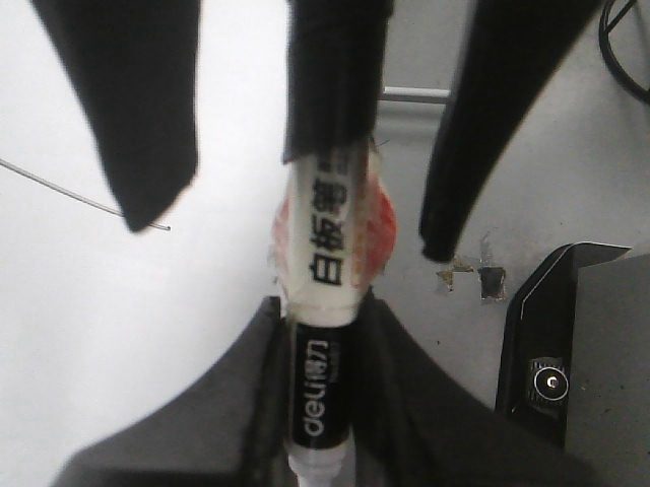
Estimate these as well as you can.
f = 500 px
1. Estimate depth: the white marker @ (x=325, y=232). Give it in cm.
9.2 centimetres
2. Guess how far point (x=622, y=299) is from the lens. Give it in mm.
662 millimetres
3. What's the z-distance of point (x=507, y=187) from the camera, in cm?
107.9 centimetres
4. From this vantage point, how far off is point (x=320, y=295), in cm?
9.6 centimetres
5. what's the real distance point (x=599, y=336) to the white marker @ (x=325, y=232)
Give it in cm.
74.2 centimetres
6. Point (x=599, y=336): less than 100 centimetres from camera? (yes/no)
yes
